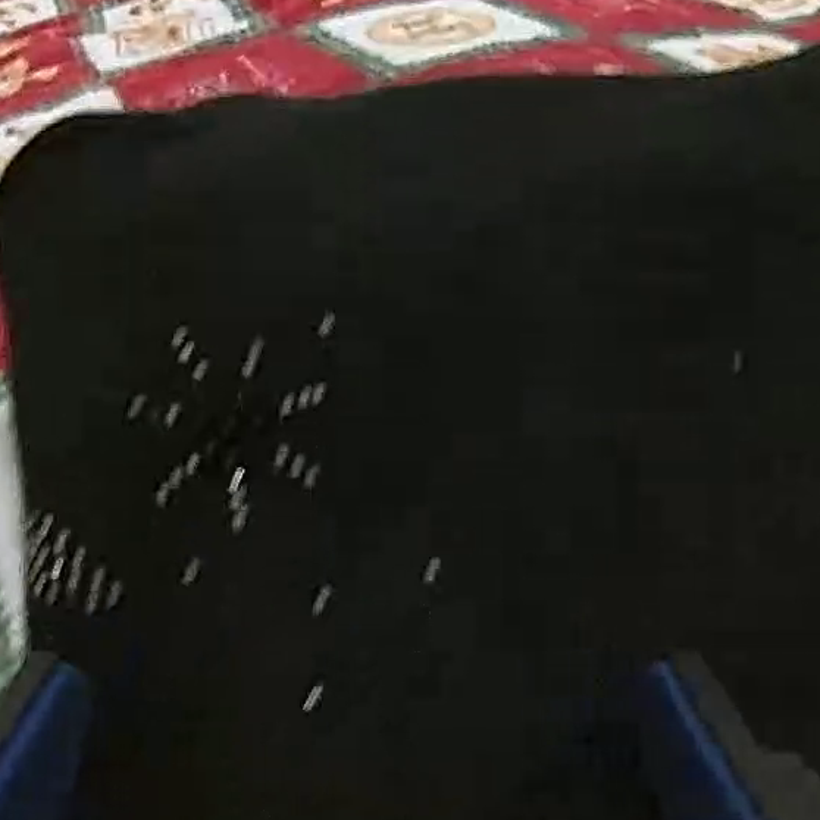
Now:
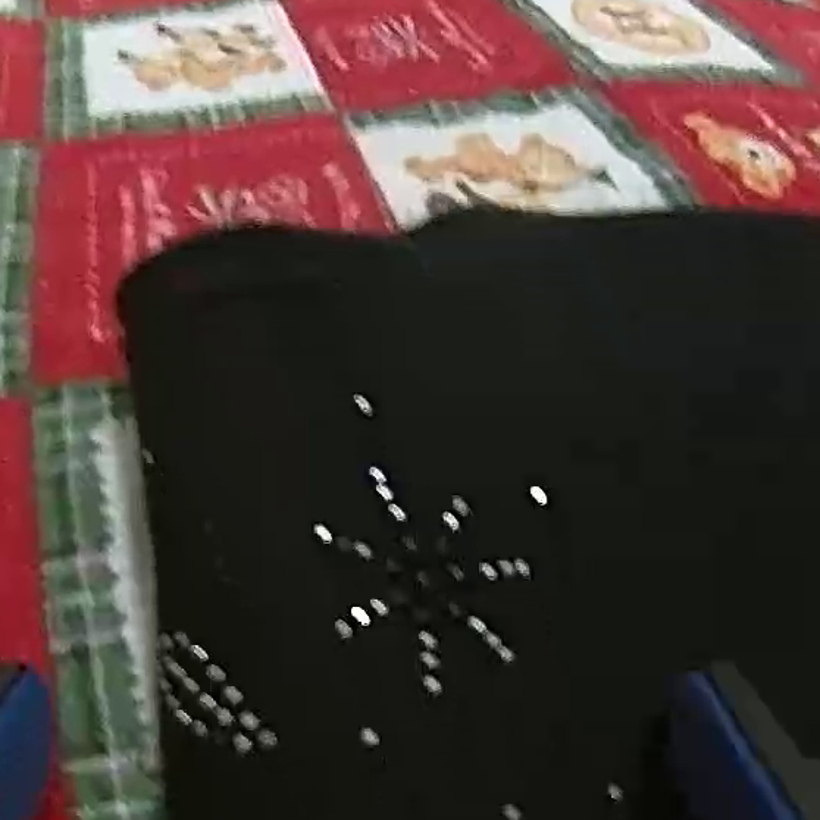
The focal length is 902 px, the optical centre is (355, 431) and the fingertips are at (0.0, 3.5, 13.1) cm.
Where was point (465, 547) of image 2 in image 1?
[264, 388]
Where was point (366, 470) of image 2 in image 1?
[172, 336]
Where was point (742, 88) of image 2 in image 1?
[525, 53]
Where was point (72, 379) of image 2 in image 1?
out of view
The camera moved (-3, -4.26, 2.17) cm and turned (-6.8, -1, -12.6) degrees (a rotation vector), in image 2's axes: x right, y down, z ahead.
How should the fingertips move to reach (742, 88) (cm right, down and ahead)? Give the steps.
In image 1: (525, 53)
Lens distortion: too large to triangulate
Depth ≈ 27.2 cm
Right of the camera ≈ 13.3 cm
Down from the camera ≈ -11.7 cm
From the fingertips = (right, down, depth) - fingertips = (13.3, -11.7, 27.2) - (0.0, 3.5, 13.1) = (13.3, -15.2, 14.1) cm
Between the fingers? no
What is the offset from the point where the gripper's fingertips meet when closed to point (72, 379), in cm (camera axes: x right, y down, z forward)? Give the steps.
In image 1: out of view, so can't triangulate
Depth ≈ 16.8 cm
Right of the camera ≈ -5.5 cm
Down from the camera ≈ -1.0 cm
From the fingertips = (right, down, depth) - fingertips = (-5.5, -1.0, 16.8) - (0.0, 3.5, 13.1) = (-5.5, -4.5, 3.7) cm
Between the fingers? no
